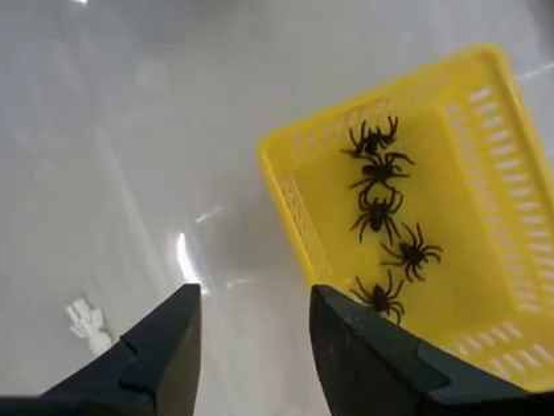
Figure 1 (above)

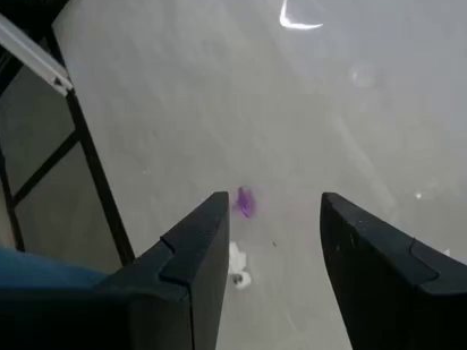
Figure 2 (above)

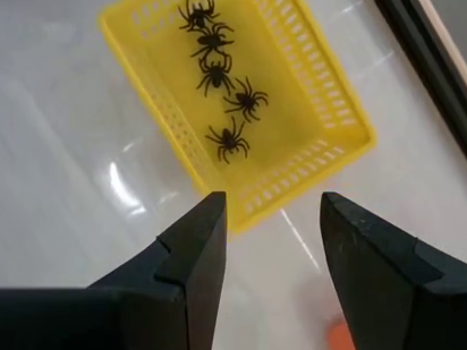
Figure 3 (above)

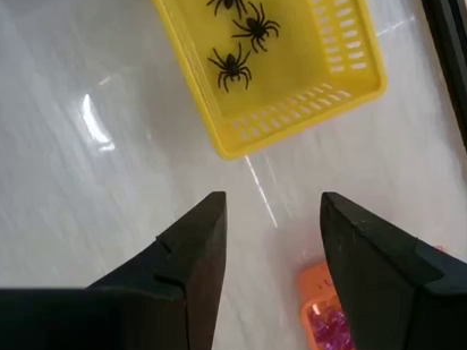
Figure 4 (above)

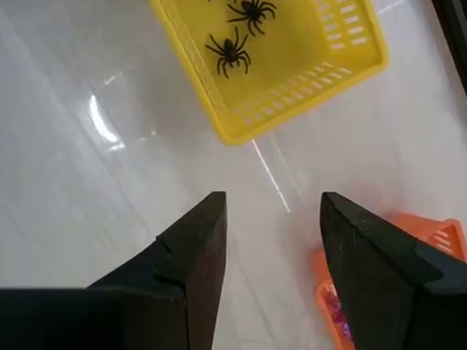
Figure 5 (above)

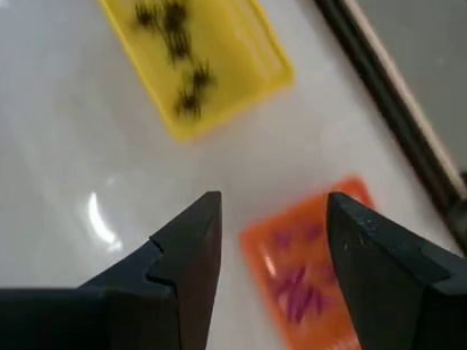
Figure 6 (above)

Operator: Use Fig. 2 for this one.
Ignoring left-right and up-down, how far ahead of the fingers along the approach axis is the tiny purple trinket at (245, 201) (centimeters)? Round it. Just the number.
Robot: 16
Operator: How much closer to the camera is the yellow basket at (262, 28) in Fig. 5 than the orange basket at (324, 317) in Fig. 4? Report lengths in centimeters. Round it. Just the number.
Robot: 6
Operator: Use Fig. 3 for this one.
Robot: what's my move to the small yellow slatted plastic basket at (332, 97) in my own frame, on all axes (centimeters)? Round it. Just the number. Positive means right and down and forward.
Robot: 5, 0, 15
